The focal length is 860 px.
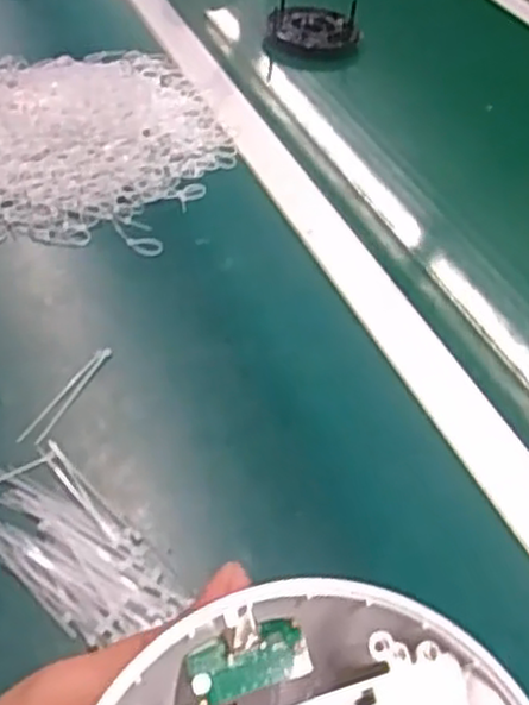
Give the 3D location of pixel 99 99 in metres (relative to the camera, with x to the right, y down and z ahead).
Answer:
(-0.140, -0.214, 0.715)

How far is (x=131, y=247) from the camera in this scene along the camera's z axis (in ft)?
1.996

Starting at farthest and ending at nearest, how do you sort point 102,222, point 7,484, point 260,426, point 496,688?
point 102,222, point 260,426, point 7,484, point 496,688

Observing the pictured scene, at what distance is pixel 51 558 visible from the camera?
43.4cm

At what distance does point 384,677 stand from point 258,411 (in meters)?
0.309

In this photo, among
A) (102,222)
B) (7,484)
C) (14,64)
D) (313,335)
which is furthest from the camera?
(14,64)

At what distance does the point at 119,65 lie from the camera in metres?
0.797

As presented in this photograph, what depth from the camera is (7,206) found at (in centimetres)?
62.6

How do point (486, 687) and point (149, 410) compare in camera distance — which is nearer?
point (486, 687)

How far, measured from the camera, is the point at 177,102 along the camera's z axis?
74.4 centimetres

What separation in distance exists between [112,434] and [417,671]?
30.4 cm

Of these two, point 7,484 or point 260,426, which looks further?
point 260,426

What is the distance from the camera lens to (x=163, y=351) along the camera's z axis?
21.23 inches

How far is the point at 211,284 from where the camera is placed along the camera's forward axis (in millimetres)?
592

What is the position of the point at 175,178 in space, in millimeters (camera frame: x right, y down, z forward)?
(-70, -137, 673)

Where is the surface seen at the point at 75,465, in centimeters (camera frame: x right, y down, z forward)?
(-10.2, 6.0, 48.0)

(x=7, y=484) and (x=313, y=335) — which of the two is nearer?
(x=7, y=484)

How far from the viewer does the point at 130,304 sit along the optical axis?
0.565 m

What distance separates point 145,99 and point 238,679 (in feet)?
1.956

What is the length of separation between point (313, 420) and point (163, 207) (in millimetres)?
222

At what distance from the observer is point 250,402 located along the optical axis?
0.525 meters

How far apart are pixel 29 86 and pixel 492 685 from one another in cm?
64.7
